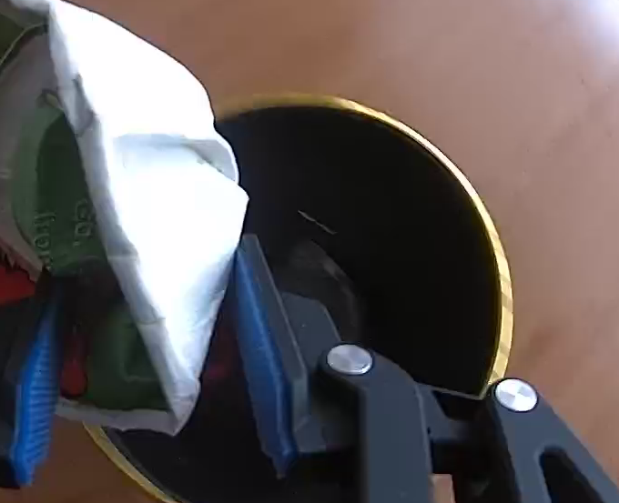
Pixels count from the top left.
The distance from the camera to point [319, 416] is 3.1 in.
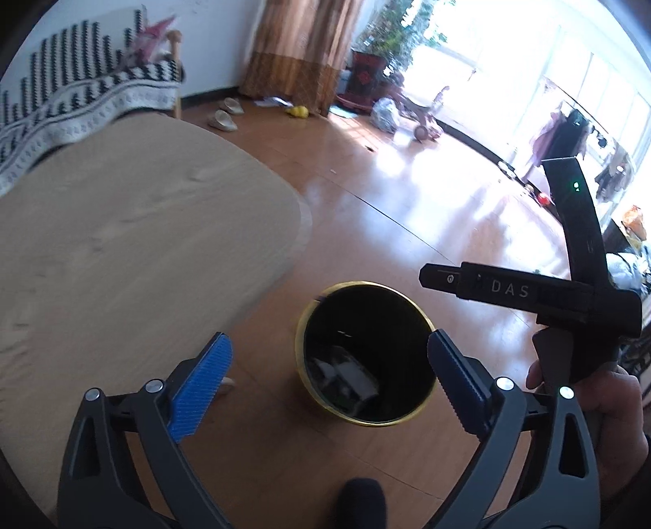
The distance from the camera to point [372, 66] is 65.4 in.
